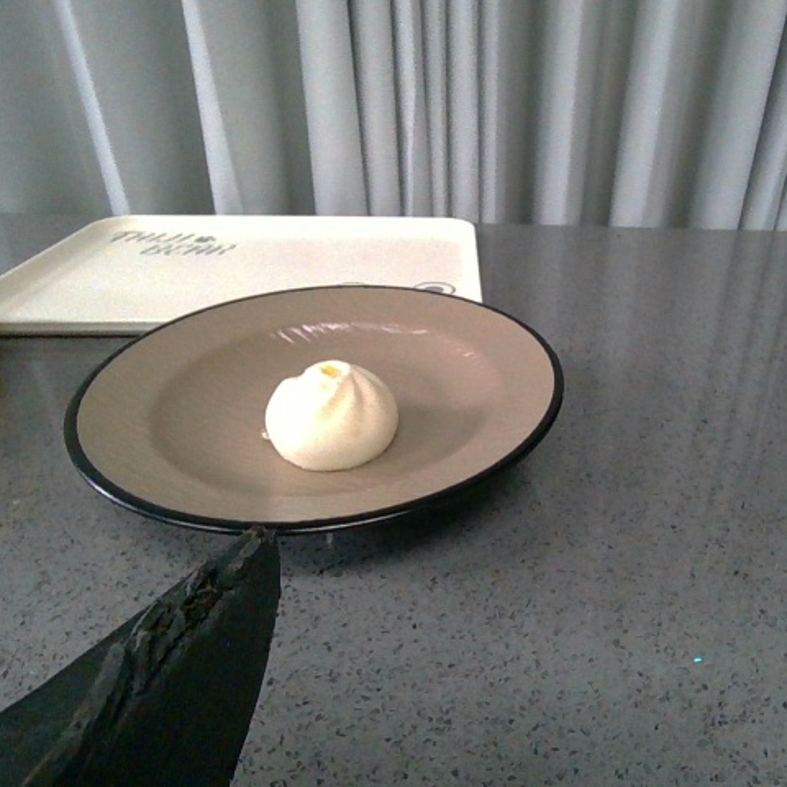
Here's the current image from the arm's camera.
[request] Does a forward move of 38cm leave the gripper's fingertips short of the cream-white bun?
[reply] no
[request] State whether the cream-white bun appears to the left or right of the gripper in the photo.
[reply] left
[request] Direction check: does moving the grey-beige plate at pixel [463, 369] to the cream-white bun mean going left or right in the image?
[reply] left
